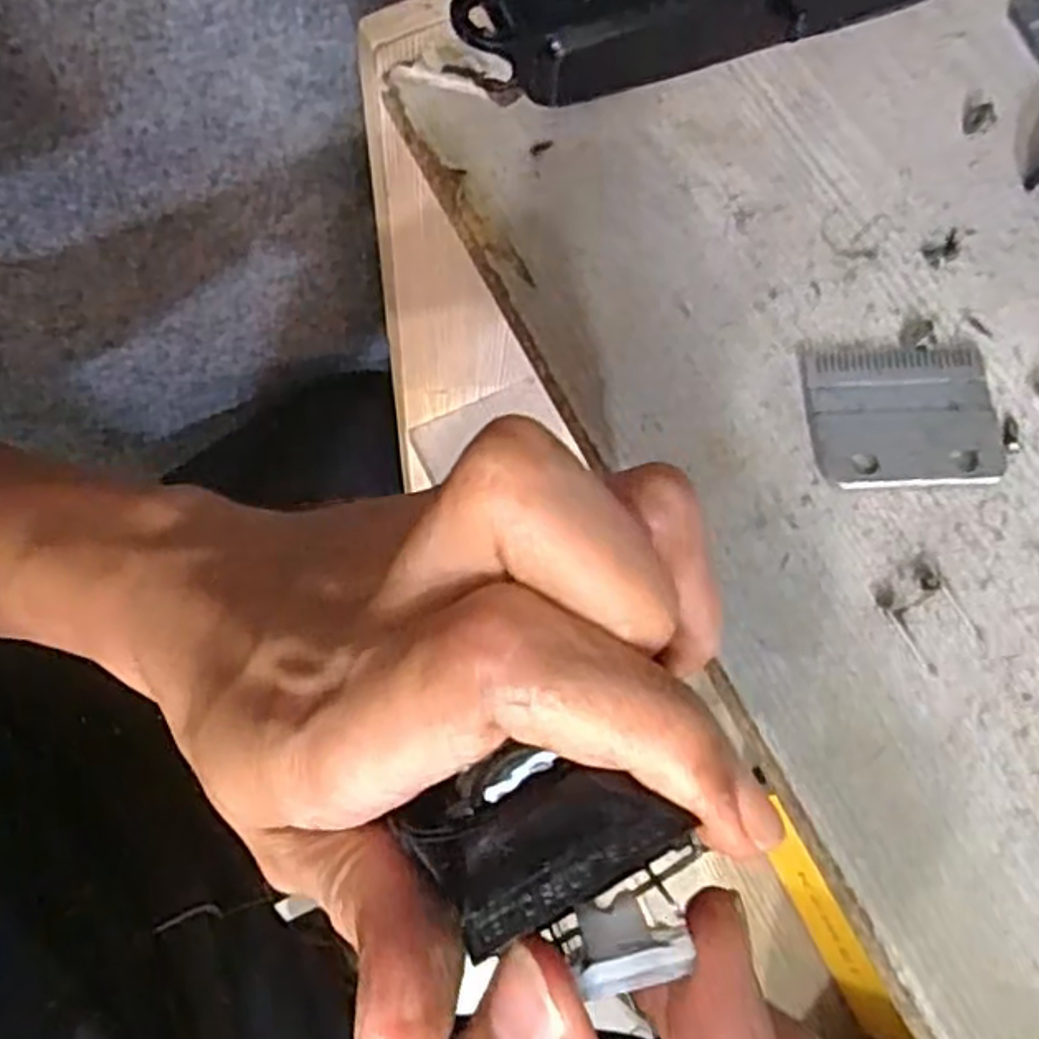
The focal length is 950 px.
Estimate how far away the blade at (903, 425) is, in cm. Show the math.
Edge pixels: (805, 418), (1000, 418)
True span ≈ 5.1 cm
Span in pixels = 1000 − 805 = 195 px
Distance from the camera = focal length × true span ÷ span in pixels = 950 × 5.1 ÷ 195 = 24.8 cm
